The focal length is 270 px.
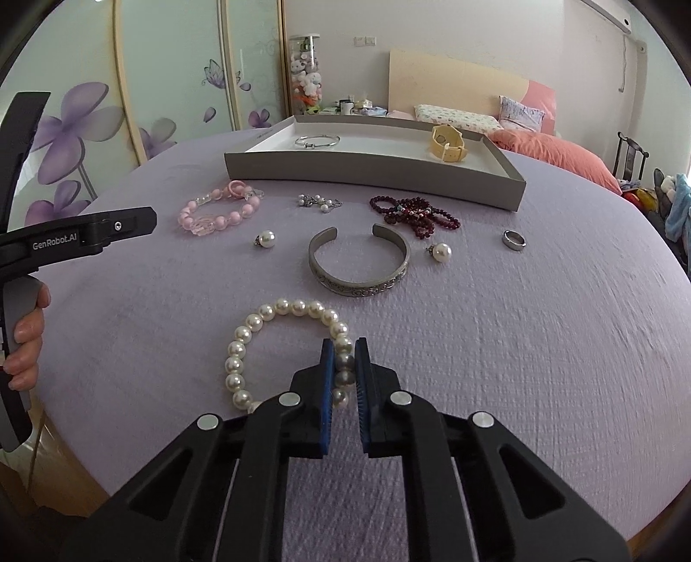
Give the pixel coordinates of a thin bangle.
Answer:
[318, 141]

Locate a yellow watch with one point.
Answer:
(449, 145)

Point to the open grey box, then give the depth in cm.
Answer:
(376, 173), 24.0 cm

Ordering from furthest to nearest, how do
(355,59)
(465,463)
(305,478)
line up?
1. (355,59)
2. (305,478)
3. (465,463)

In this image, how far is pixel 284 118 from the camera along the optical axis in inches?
78.01

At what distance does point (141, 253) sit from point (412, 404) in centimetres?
25.2

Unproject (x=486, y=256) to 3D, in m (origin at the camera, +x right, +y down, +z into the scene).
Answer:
(0.107, -0.018, 0.181)

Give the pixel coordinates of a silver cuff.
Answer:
(359, 264)

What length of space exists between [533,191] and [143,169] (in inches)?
27.14

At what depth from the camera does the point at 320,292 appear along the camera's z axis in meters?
0.159

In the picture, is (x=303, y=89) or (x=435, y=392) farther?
(x=303, y=89)

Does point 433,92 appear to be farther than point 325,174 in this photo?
Yes

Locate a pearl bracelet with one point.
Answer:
(277,346)

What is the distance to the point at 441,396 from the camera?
4.38 inches

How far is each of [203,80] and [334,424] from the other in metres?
1.624

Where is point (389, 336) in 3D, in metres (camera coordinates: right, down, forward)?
(0.023, 0.030, 0.137)

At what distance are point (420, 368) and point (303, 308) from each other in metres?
0.070

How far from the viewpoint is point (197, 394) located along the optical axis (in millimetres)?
111

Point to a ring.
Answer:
(514,239)

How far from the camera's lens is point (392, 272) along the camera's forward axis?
0.558ft

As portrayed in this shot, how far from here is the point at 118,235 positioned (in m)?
0.116

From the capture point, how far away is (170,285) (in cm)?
16.5

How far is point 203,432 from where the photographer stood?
0.059 metres
